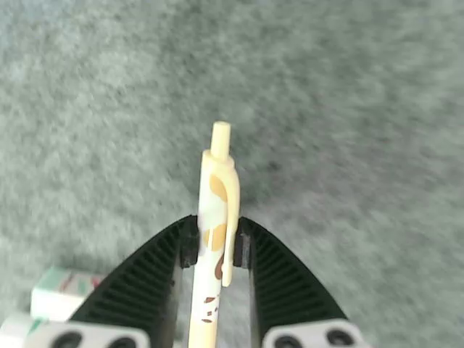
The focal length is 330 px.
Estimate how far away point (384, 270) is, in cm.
14.1
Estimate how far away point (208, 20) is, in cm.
10.3
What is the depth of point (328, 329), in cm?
7.5
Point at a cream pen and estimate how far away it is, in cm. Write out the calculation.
Pixel: (216, 210)
Edges: (199, 234), (235, 236)
Apparent size = √((235 − 199)² + (236 − 234)²) = 36 px
Physical size ≈ 1.3 cm
Distance from the camera = focal length × physical size ÷ apparent size = 330 × 1.3 ÷ 36 = 11.9 cm
